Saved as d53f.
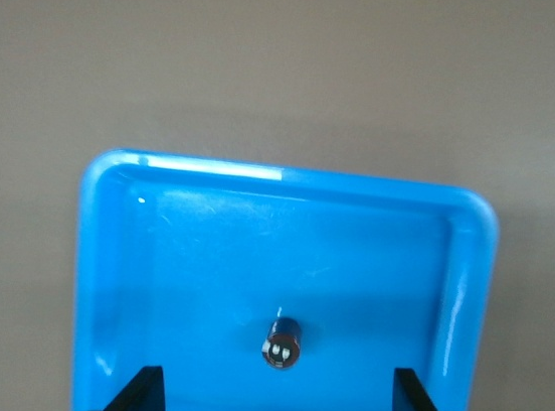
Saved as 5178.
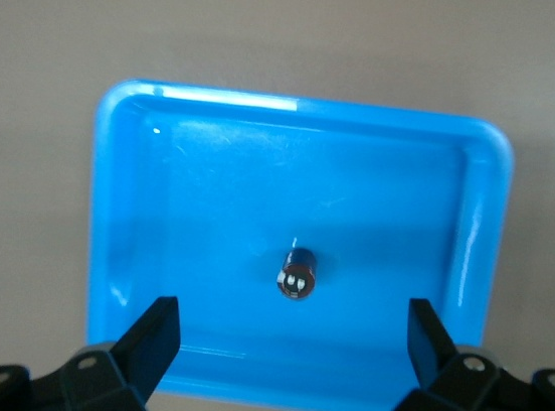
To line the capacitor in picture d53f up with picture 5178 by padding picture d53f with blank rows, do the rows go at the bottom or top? bottom
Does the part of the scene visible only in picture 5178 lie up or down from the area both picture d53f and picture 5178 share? down
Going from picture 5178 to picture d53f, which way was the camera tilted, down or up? up
